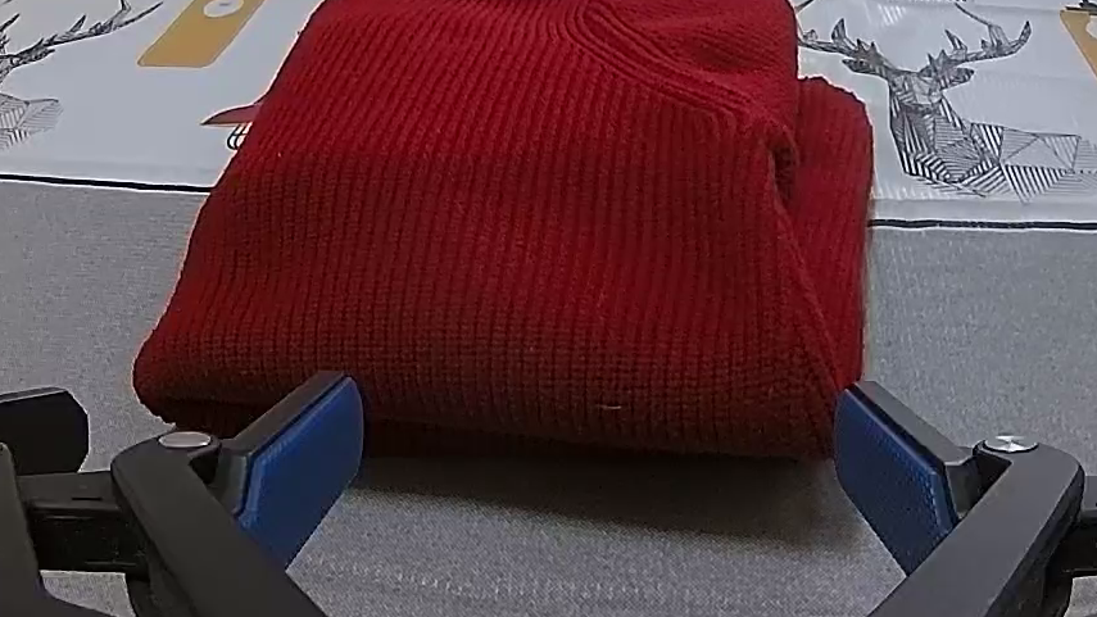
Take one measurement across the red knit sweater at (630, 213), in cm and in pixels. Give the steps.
Actual span ≈ 24.2 cm
Edges: (212, 192), (865, 225)
Apparent span = √((865 − 212)² + (225 − 192)²) = 654 px
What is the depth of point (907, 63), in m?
0.541
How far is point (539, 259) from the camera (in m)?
0.301
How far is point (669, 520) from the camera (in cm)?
30.2
